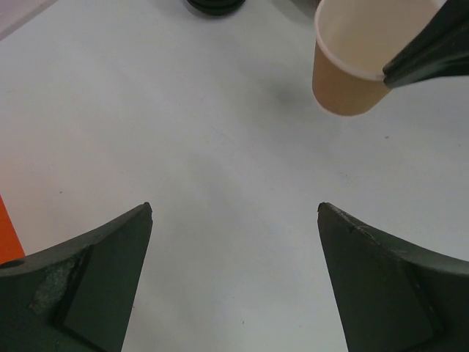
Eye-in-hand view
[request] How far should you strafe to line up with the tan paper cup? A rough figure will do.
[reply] My estimate is 11 cm right.
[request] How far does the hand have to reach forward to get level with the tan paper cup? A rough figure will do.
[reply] Approximately 18 cm.
